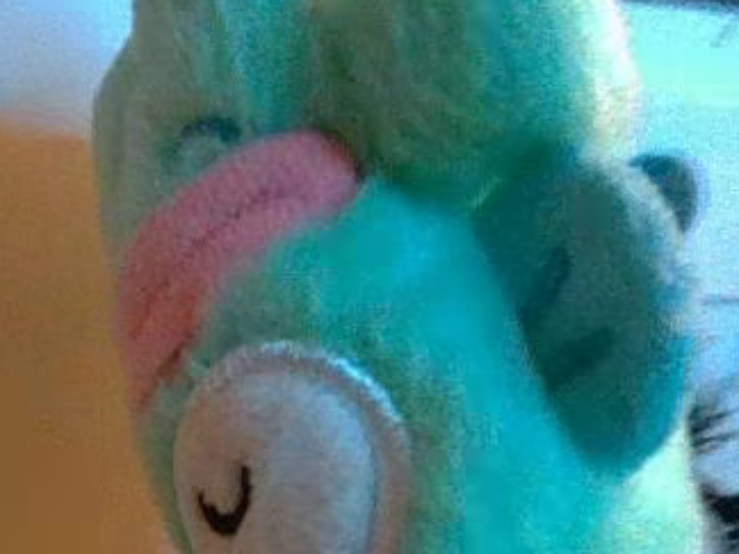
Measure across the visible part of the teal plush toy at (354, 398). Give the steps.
Real span ≈ 3.8 cm
Opposite edges: (143, 435), (689, 341)
Span in the image = √((689 − 143)² + (435 − 341)²) = 554 px
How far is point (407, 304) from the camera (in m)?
0.06
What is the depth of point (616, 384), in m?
0.06
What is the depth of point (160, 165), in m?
0.08
